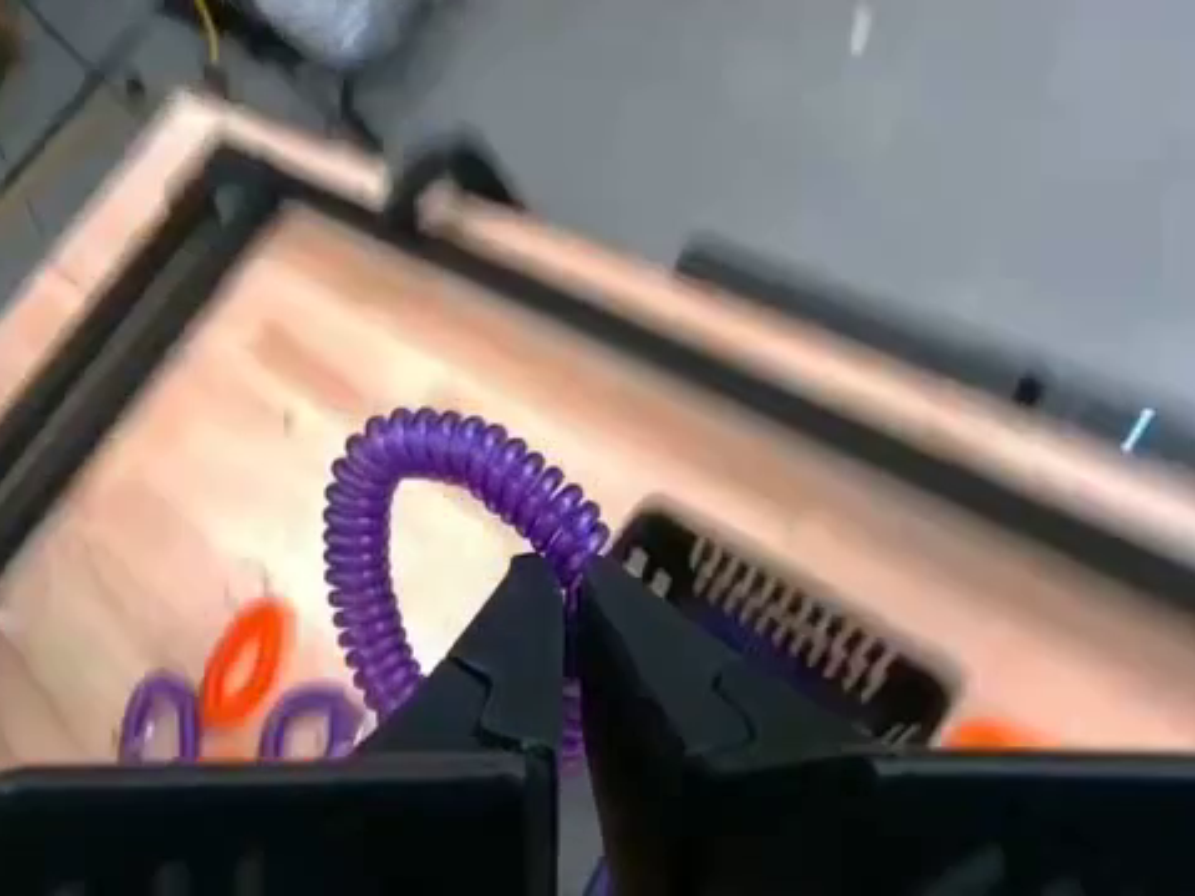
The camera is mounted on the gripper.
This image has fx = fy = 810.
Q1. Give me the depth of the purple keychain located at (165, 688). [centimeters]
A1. about 39.9 cm

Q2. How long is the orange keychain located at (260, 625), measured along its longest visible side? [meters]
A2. about 0.061 m

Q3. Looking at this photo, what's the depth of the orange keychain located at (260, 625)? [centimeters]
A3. about 39.6 cm

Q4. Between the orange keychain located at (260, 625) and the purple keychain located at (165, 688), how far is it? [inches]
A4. about 2.3 in

